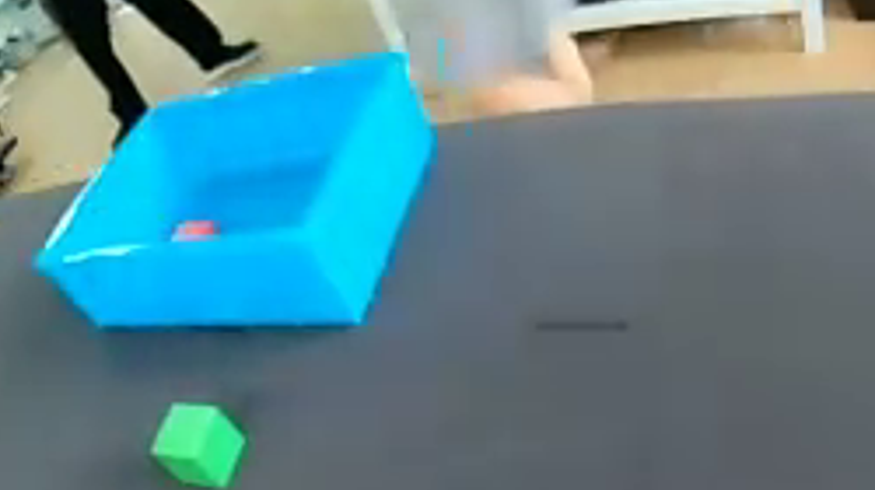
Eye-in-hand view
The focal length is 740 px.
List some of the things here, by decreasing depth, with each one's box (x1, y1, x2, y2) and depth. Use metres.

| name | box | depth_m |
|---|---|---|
| blue plastic bin | [35, 52, 434, 329] | 0.508 |
| green cube | [150, 402, 245, 490] | 0.350 |

